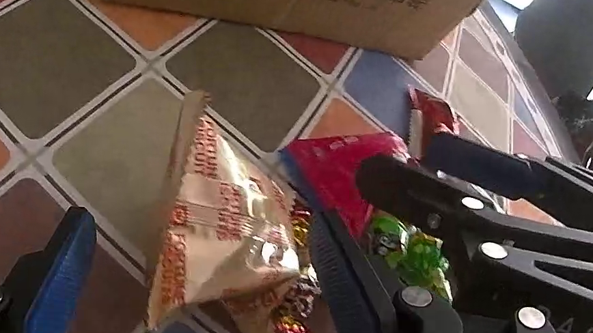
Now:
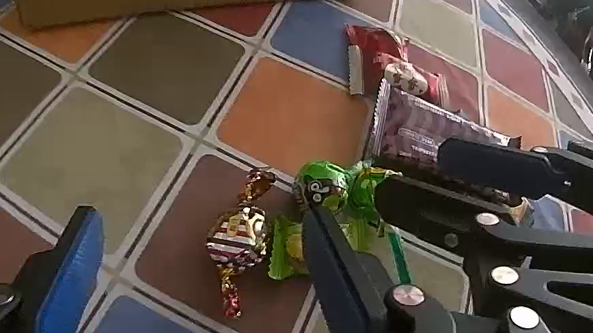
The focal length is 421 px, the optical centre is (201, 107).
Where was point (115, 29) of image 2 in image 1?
[197, 27]
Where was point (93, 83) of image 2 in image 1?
[170, 79]
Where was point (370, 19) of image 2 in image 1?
[429, 87]
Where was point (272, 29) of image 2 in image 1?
[345, 71]
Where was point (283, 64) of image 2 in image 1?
[352, 110]
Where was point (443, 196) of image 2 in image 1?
moved
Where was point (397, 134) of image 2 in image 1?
hidden
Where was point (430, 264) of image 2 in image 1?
out of view
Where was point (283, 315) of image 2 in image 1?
out of view
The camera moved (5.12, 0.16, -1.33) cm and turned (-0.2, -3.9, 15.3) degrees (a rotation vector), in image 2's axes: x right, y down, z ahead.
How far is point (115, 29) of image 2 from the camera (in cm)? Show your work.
In image 1: (197, 27)
Lens distortion: small
With the camera's turn undone = (197, 27) rotated by (0.2, 3.9, -15.3) degrees = (204, 26)
Shift in x = 204 − 115 = 89 px
Pixels from centre = 204 − 201 = 3 px
Depth = (focal length × move right − pixels from centre × move ahead) / shift = (421 × 5.12 − 3 × (-1.33)) / 89 = (2155.52 − (-3.99)) / 89 = 2159.51 / 89 = 24.3 cm
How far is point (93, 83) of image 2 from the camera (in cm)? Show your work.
In image 1: (170, 79)
Lens distortion: small
With the camera's turn undone = (170, 79) rotated by (0.2, 3.9, -15.3) degrees = (192, 83)
Shift in x = 192 − 93 = 99 px
Pixels from centre = 192 − 201 = -9 px
Depth = (focal length × move right − pixels from centre × move ahead) / shift = (421 × 5.12 − (-9) × (-1.33)) / 99 = (2155.52 − 11.97) / 99 = 2143.55 / 99 = 21.7 cm
